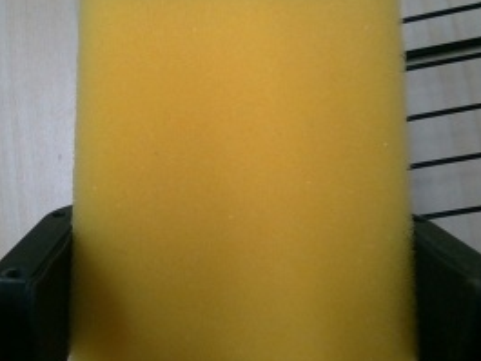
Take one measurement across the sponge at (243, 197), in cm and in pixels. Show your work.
True size ≈ 6.7 cm
Edge pixels: (75, 197), (405, 197)
Size in the image = 405 − 75 = 330 px
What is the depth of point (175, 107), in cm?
7.4
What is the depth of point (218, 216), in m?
0.073
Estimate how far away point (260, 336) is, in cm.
7.2
